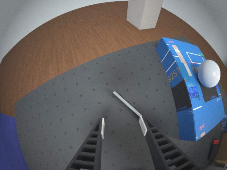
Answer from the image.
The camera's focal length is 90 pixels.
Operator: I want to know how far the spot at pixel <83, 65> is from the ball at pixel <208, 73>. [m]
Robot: 0.200
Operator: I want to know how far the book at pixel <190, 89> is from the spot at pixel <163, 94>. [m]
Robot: 0.045
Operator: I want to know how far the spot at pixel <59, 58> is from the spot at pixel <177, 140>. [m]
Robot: 1.634
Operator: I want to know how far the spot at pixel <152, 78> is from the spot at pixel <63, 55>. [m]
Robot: 1.559
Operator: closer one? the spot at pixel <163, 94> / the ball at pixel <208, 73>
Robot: ball at pixel <208, 73>
